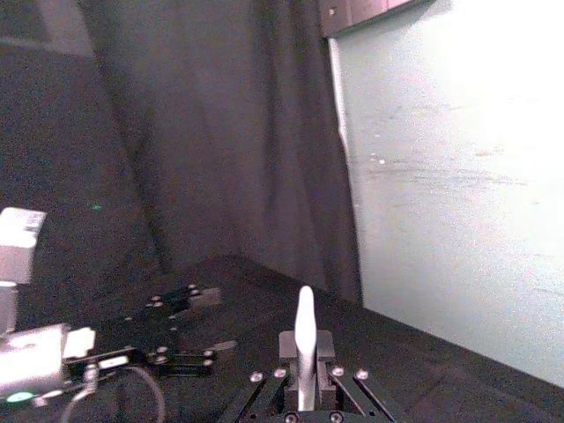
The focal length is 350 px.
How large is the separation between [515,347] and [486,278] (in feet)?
0.475

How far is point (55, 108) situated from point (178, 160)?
0.242 m

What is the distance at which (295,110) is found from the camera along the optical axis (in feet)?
2.697

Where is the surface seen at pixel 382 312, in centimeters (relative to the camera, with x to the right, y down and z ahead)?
(26.7, 26.6, 91.7)

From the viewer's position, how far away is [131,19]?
26.23 inches

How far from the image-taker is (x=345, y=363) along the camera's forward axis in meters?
0.429

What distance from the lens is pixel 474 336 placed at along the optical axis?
0.730 meters

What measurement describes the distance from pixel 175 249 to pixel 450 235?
603 millimetres

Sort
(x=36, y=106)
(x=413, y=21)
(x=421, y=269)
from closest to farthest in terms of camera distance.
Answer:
(x=36, y=106), (x=413, y=21), (x=421, y=269)

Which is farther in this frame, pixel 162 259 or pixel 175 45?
pixel 162 259

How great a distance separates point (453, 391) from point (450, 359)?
0.160 feet

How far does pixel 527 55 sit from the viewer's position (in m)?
0.537

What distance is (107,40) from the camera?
653 mm

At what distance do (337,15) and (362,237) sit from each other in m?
0.523

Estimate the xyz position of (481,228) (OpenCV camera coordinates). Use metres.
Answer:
(0.383, 0.032, 0.660)

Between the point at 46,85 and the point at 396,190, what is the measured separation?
2.386 feet

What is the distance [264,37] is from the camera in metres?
0.778

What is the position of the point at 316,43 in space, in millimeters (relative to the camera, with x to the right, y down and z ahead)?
(81, -384, 787)

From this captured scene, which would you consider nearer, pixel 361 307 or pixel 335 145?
pixel 361 307

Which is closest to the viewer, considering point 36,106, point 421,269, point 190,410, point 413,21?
point 190,410

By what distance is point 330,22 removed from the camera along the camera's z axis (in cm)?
75.8

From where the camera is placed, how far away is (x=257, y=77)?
0.792m

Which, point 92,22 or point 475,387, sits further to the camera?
point 92,22
